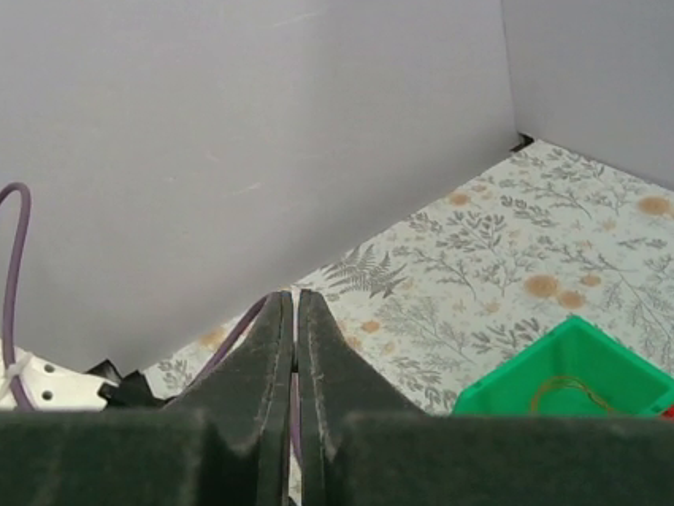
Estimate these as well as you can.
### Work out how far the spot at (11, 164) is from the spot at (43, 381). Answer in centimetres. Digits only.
36.7

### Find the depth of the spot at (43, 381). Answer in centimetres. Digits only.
40.5

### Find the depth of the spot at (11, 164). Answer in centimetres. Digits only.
67.3

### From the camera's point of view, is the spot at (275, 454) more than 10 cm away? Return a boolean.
False

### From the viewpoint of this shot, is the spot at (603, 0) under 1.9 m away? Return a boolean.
True

